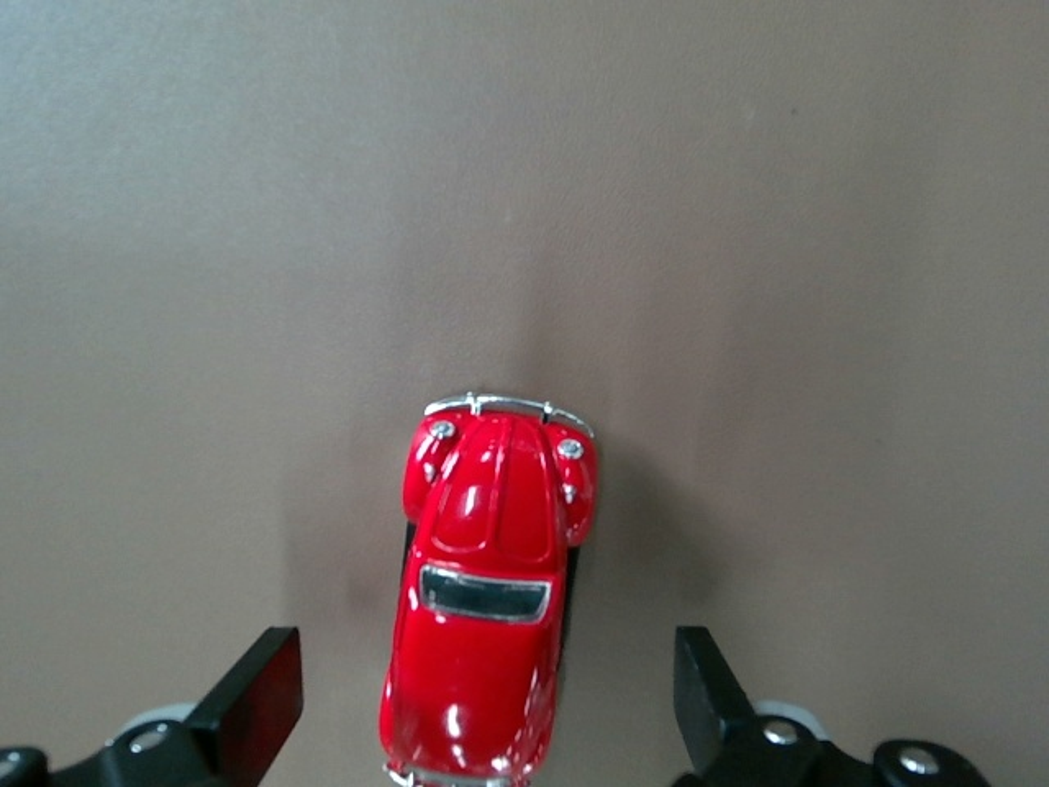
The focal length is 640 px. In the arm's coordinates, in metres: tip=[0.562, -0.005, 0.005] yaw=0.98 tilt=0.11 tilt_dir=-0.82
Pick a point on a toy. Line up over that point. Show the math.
Toy: pixel (484, 607)
Spot straight below the gripper: (489, 640)
Offset right in the image ≈ 0.002 m
Offset up in the image ≈ 0.023 m
Image right, in the arm's axes = (cos(yaw), sin(yaw)) = (cos(0.98), sin(0.98)) = (0.557, 0.830)
Image up, in the arm's axes = (-sin(yaw), cos(yaw)) = (-0.830, 0.557)
Move = offset right * image right + offset up * image up = 0.002 * (0.557, 0.830) + 0.023 * (-0.830, 0.557) = (-0.018, 0.014) m
New position = tip + move = (0.562, -0.005) + (-0.018, 0.014) = (0.544, 0.009) m
Length of the move = sqrt((-0.018)^2 + 0.014^2) = 0.023 m
Lined up before moving (within 0.02 m)? 0.023 >= 0.02, so no
